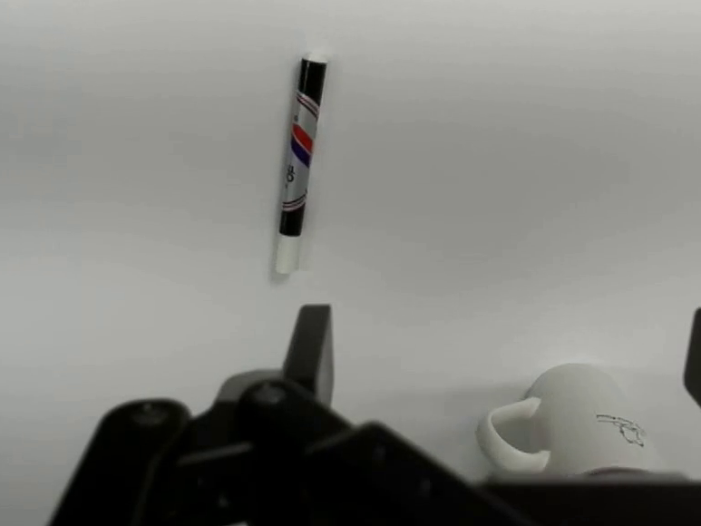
What's the camera depth reading for the spot at 624,402? [centimetres] A rough figure will do.
=> 43
Report the depth value at the spot at 205,458. [centimetres] A rough figure will do.
=> 11
Let me know the depth of the spot at 683,465. [centimetres] A rough figure will do.
=> 48
So how much further back is the spot at 229,249 than the spot at 410,3, then? [centimetres] A rough figure will do.
=> 7
What is the direct line distance between the spot at 229,249 and the spot at 410,3? [centimetres] A rough figure will do.
=> 20
Need depth of the spot at 383,96 from the camera. [centimetres] A rough figure will do.
=> 42
From where this photo was taken, how far away is the spot at 140,104? [centimetres] A rough figure will do.
=> 44
